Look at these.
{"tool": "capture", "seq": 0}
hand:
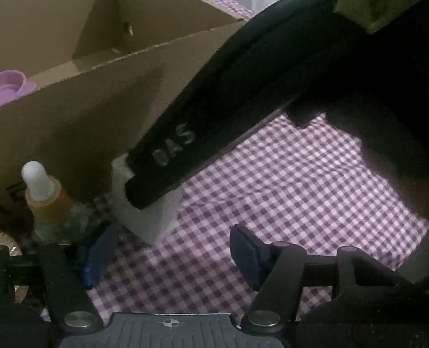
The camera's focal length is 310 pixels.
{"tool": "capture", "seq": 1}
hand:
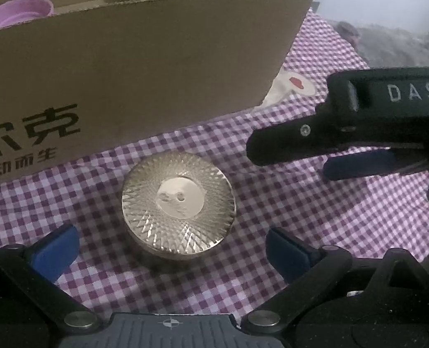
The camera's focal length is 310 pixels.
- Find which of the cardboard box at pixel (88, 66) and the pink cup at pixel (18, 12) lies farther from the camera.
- the pink cup
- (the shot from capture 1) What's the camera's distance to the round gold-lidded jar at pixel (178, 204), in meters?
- about 0.144 meters
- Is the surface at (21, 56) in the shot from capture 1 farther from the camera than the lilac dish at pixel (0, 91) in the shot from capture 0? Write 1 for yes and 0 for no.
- 0
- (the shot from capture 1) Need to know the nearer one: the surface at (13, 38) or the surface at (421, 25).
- the surface at (13, 38)
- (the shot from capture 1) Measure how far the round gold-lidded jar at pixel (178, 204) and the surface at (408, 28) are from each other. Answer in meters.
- about 2.451 meters
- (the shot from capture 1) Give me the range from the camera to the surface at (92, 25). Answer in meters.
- about 0.111 meters
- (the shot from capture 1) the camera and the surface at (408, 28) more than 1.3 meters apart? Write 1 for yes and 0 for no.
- 1
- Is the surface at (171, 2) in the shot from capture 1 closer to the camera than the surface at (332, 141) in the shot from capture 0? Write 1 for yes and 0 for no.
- 1
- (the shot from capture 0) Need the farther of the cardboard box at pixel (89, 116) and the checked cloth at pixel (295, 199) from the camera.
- the checked cloth
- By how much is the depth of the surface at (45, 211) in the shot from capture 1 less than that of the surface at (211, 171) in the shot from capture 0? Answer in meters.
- 0.081 meters
